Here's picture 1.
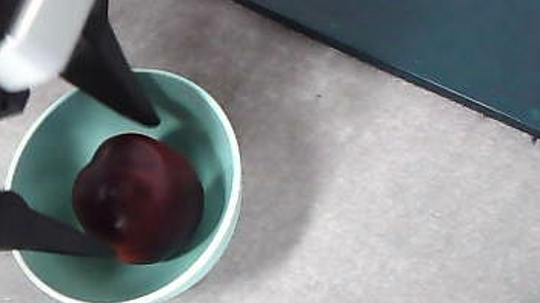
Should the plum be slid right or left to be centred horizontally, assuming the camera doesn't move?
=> Right.
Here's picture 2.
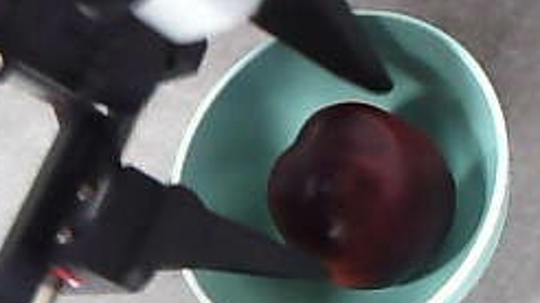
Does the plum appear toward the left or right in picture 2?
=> Right.
